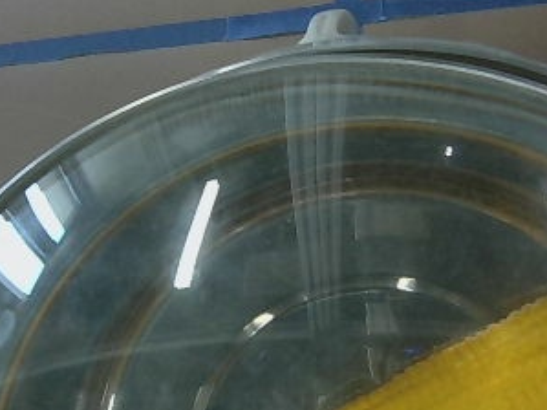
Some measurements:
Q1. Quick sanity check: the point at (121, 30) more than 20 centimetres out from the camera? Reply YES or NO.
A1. YES.

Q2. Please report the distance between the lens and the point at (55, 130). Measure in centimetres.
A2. The camera sees the point at (55, 130) at a depth of 36 centimetres.

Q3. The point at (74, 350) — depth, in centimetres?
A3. Relative to the camera, the point at (74, 350) sits at a depth of 25 centimetres.

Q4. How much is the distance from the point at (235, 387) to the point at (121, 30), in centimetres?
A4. In the real scene, the point at (235, 387) and the point at (121, 30) are separated by 16 centimetres, point to point.

